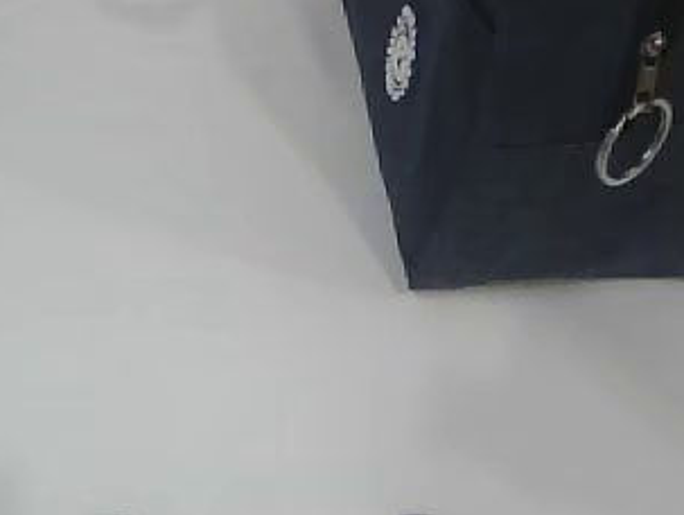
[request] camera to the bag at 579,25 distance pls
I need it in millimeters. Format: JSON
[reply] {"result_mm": 329}
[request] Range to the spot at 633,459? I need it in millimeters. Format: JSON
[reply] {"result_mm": 389}
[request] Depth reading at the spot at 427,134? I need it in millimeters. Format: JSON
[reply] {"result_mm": 385}
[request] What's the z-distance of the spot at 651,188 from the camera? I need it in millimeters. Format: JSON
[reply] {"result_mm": 384}
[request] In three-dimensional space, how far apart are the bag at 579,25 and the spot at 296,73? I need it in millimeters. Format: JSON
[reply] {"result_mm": 201}
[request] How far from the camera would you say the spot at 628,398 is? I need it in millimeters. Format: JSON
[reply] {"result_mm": 405}
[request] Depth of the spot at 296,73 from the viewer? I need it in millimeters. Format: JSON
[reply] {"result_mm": 509}
